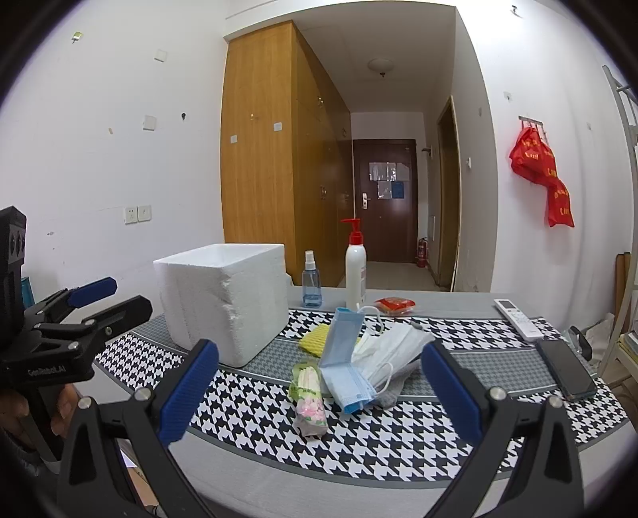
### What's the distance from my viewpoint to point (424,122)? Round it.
3.1 m.

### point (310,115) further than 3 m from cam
Nope.

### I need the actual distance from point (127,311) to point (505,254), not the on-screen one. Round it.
1.6 m.

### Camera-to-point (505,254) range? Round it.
1.1 m.

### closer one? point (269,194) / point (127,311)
Point (127,311).

